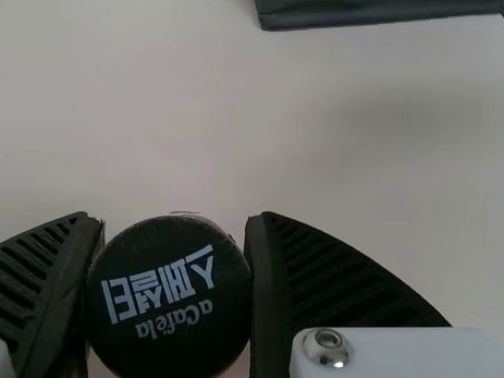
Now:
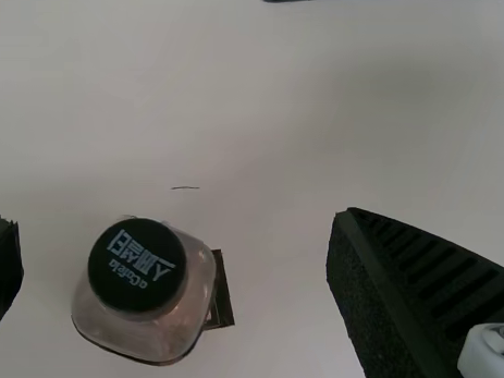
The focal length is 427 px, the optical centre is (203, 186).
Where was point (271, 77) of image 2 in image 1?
[271, 102]
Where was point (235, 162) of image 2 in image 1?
[235, 187]
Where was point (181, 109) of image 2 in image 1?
[179, 133]
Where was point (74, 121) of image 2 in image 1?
[69, 144]
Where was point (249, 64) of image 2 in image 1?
[248, 90]
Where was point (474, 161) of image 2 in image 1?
[481, 186]
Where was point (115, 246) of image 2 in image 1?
moved
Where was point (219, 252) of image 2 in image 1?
hidden
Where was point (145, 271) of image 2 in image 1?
moved
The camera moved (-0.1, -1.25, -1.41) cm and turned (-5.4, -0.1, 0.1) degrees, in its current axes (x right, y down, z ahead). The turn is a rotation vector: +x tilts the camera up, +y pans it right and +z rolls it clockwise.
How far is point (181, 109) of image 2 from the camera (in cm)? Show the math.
Match in image 1: (179, 133)
Lens distortion: small
Without the rotation = (179, 133) rotated by (5.4, 0.1, -0.1) degrees = (179, 92)
Parallax in y = 92 − 109 = -17 px
Pixels from centre = 92 − 186 = -94 px
Depth = (focal length × move down − pixels from centre × move ahead) / parallax = (427 × (-1.25) − (-94) × (-1.41)) / (-17) = (-533.75 − 132.54) / (-17) = -666.29 / (-17) = 39.2 cm
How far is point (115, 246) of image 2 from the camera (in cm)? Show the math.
Match in image 1: it moved, so can't triangulate
Estimated depth ≈ 16.2 cm
